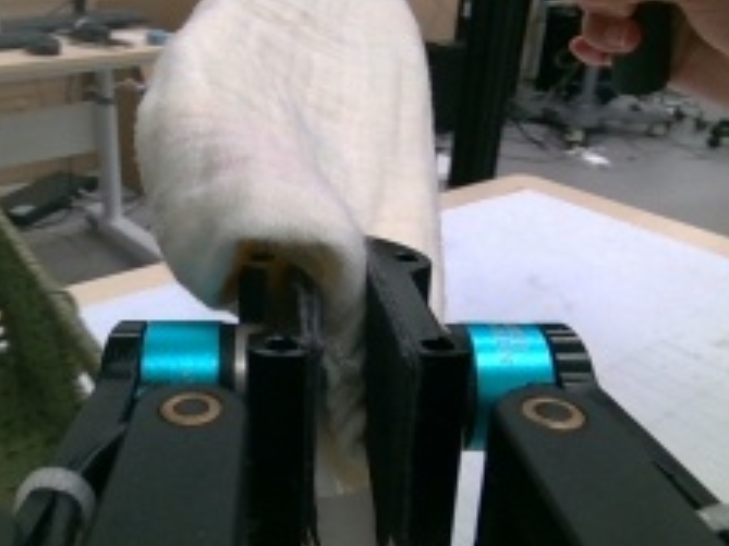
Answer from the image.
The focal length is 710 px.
The point at column 626, row 83 lies at roughly 351 millimetres from the camera.
As far as I can tell, the point at column 576, row 171 is 3194 millimetres from the camera.
Between the point at column 106, row 152 and the point at column 599, row 259, the more distant from the lens is the point at column 106, row 152.
The photo places the point at column 655, row 371 at a depth of 500 millimetres.
